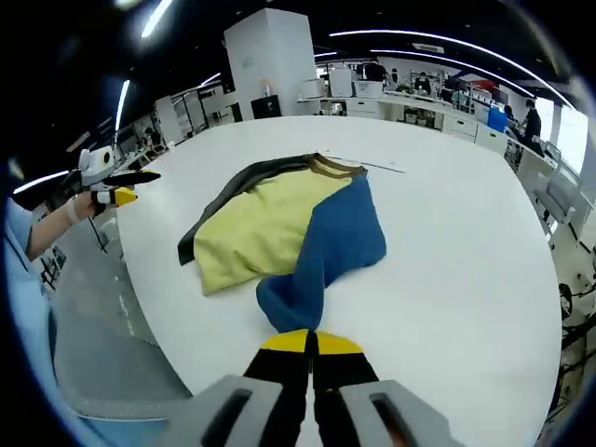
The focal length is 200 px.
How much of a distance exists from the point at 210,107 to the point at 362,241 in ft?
22.778

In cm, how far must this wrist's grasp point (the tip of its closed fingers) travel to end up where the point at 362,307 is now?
10.4

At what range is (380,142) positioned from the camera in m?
0.580

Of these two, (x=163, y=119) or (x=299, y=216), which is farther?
(x=163, y=119)

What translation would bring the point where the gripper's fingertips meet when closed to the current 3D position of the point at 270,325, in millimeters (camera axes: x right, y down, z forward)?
(-56, 46, 85)

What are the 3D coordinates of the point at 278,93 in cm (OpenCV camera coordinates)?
(-42.6, -208.0, 221.2)

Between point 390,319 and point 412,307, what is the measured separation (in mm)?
32

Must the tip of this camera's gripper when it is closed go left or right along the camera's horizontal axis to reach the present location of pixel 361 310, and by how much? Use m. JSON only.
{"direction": "right", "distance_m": 0.050}

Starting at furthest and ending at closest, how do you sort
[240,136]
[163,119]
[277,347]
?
[163,119], [240,136], [277,347]

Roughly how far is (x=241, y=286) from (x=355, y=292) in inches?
5.98

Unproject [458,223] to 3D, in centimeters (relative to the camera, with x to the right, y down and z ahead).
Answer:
(27.3, -2.8, 28.3)

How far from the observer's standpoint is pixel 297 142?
2.143ft

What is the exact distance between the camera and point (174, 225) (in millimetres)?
394

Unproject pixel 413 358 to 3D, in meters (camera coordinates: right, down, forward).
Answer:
(0.111, 0.126, 0.160)

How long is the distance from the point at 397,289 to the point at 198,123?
277.06 inches

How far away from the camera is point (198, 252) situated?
10.33 inches

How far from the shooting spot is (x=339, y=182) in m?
0.404

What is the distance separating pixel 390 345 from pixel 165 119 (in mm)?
6943

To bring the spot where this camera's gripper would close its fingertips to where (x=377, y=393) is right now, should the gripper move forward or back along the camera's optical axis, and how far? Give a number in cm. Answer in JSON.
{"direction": "back", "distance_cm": 7.9}

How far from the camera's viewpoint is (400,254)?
0.260m

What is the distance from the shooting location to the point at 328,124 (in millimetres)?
822

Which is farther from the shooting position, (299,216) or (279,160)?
(279,160)

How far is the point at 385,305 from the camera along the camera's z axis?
0.211m

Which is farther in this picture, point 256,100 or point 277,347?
point 256,100

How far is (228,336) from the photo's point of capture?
20.5 cm

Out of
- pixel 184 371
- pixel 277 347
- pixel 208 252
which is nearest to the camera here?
pixel 277 347

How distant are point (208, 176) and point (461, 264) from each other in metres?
0.699
